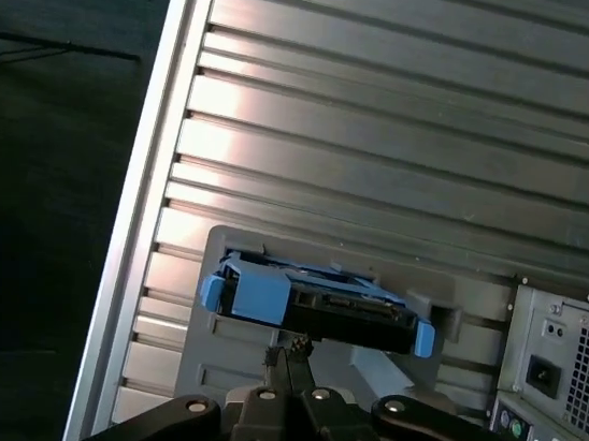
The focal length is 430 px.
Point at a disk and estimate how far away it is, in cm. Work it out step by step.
Location: (317, 298)
Edges: (206, 276), (435, 331)
Span in pixels = sqrt((435 - 206)^2 + (331 - 276)^2) = 236 px
Actual span: about 11.4 cm
Depth = focal length * actual span / span in pixels = 430 * 11.4 / 236 = 20.8 cm
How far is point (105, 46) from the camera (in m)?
1.14
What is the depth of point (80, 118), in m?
1.14
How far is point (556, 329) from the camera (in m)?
0.33
